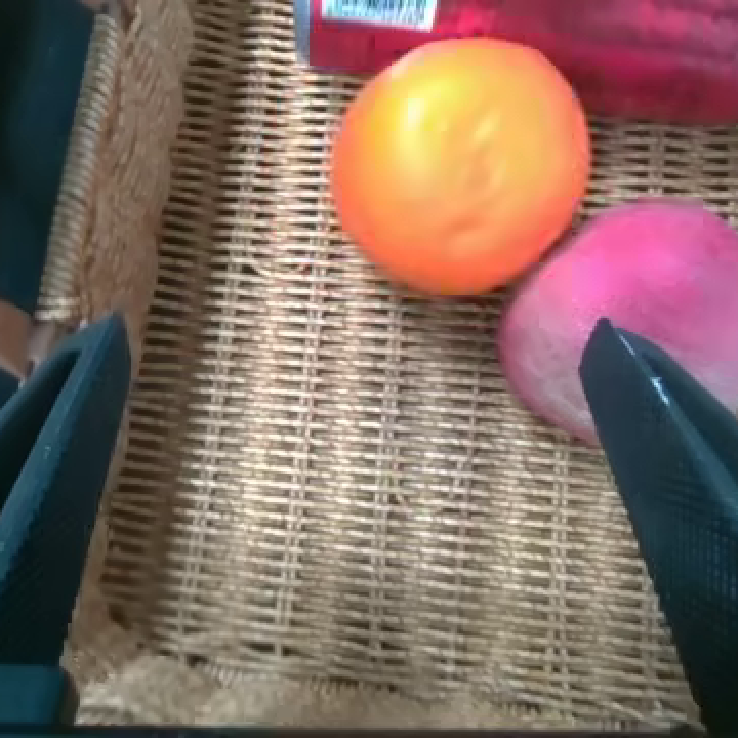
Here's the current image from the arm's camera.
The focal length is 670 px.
open gripper how much for the orange? A rough figure will do. Say it as you would aloud.
Answer: Seven centimetres.
the depth at the peach? A rough figure will do. Say it as you would aloud.
Answer: Seventeen centimetres.
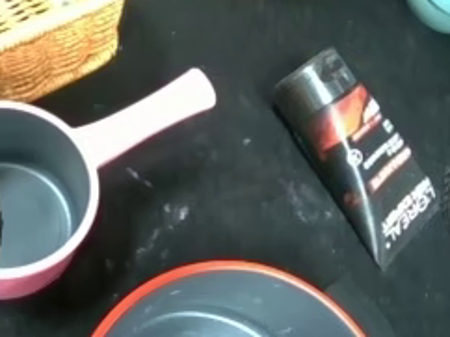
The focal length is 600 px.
open gripper how much for the black tube? A rough figure will do. Say it as you would aloud.
Answer: Six centimetres.
the depth at the black tube? A rough figure will do. Say it as you would aloud.
Answer: Thirty-six centimetres.
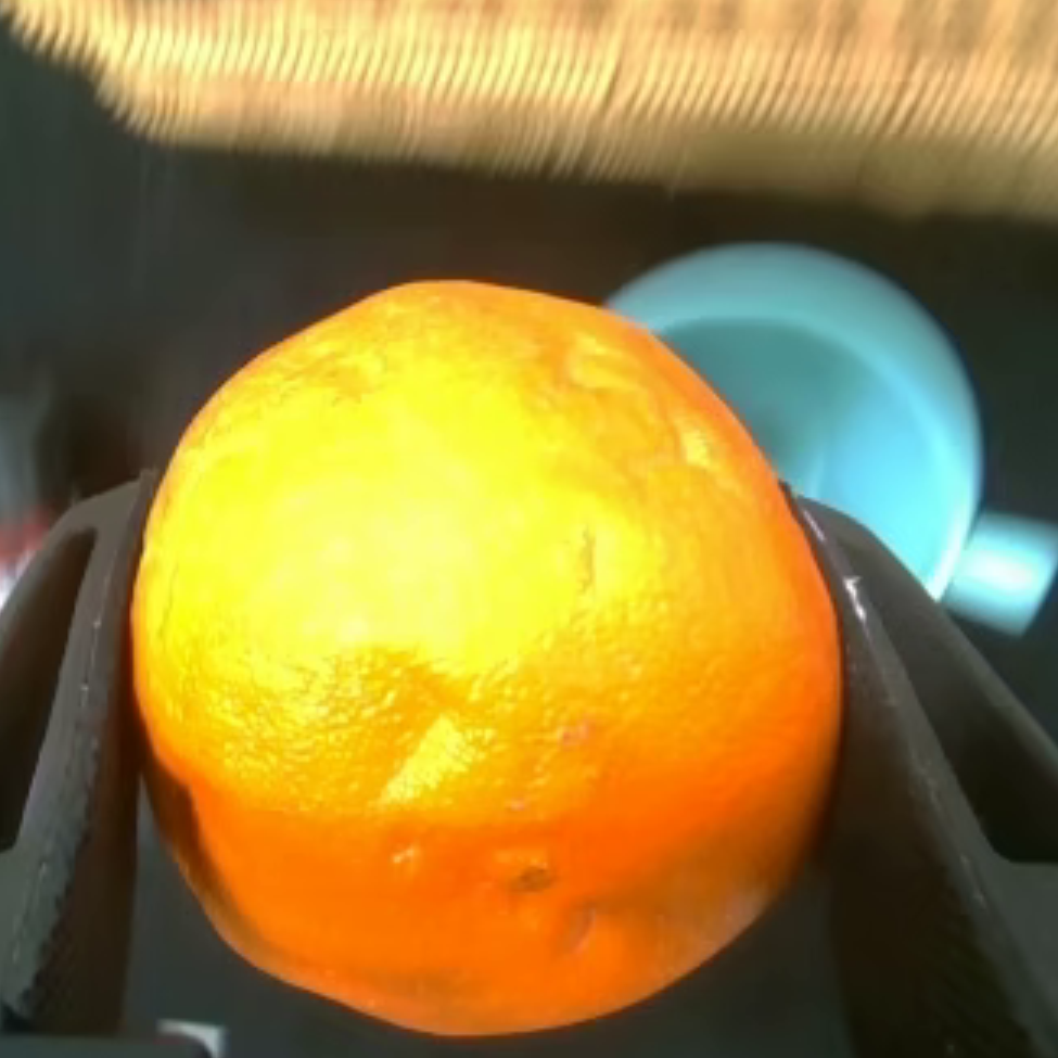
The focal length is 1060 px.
the depth at the light blue cup? A rough figure will do. Say it as you would aloud.
Answer: Nineteen centimetres.
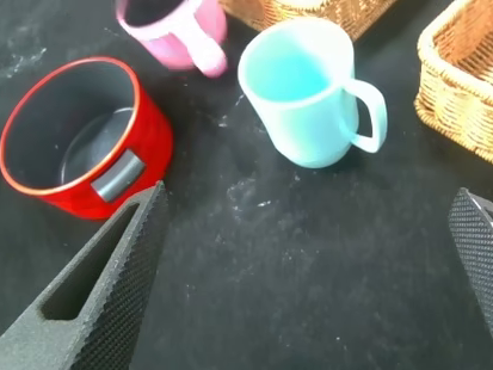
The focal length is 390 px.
the depth at the light blue cup? A rough figure will do. Say it as you would aloud.
Answer: Thirty-one centimetres.
